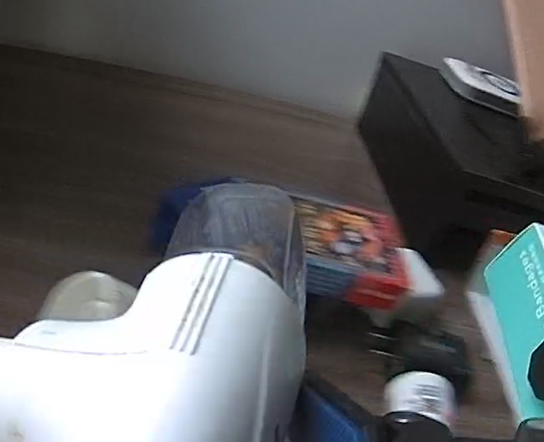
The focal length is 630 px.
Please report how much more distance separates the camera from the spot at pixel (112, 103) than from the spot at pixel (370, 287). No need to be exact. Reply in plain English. Estimated 6 inches.
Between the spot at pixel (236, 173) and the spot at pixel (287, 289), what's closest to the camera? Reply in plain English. The spot at pixel (287, 289) is in front.
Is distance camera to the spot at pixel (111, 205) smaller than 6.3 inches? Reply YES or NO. NO
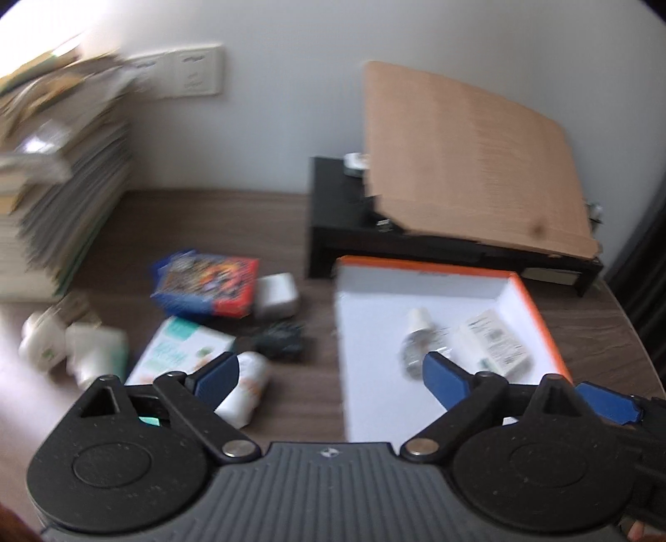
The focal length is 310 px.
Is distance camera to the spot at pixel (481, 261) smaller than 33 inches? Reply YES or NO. YES
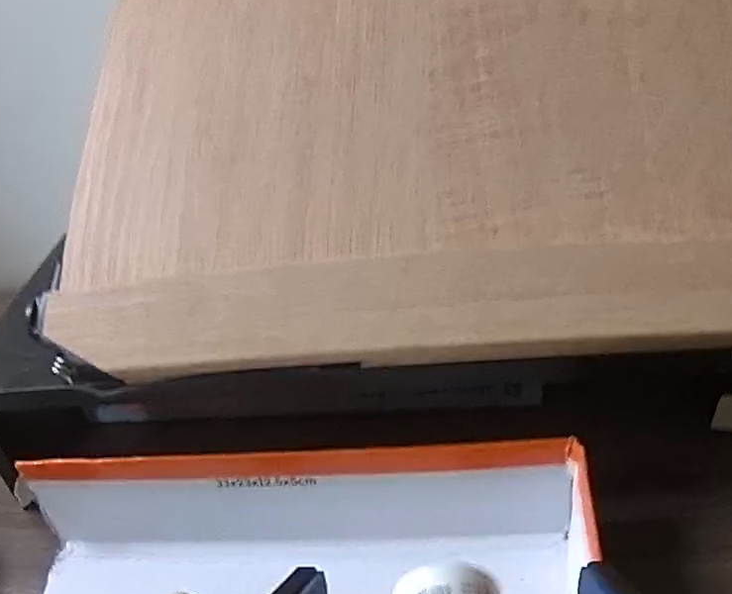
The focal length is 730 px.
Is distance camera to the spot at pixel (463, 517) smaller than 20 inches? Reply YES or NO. YES
